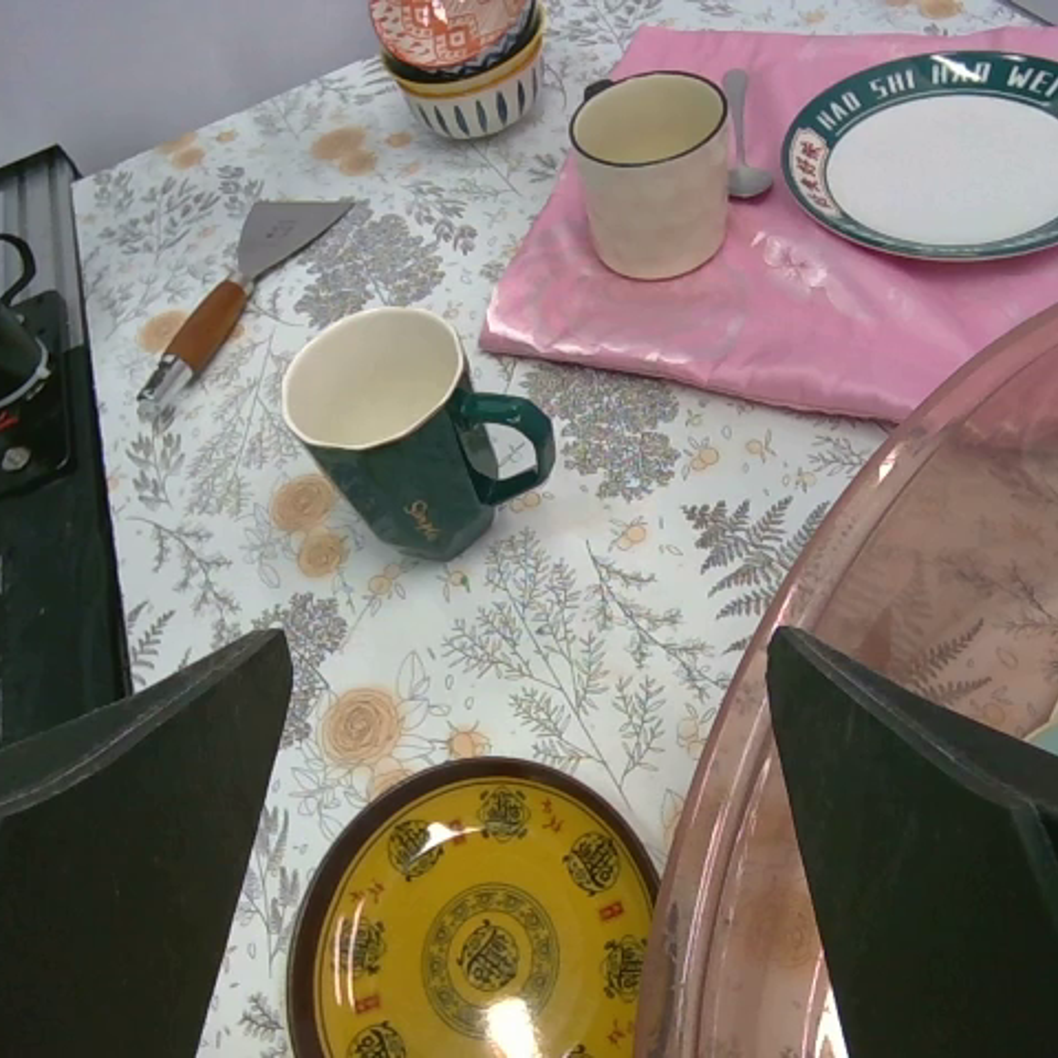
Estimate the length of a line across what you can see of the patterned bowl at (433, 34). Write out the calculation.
Real size ≈ 9.6 cm
Edges: (378, 36), (516, 36)
Size in pixels = 516 − 378 = 138 px
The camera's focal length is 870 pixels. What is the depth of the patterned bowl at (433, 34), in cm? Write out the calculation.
Depth = focal length × real size / size in pixels = 870 × 9.6 / 138 = 60.5 cm
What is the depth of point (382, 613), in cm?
44.1
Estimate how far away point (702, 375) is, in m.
0.463
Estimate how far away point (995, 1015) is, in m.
0.075
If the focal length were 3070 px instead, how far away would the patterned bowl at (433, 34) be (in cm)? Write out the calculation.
Depth = focal length × real size / size in pixels = 3070 × 9.6 / 138 = 213.6 cm
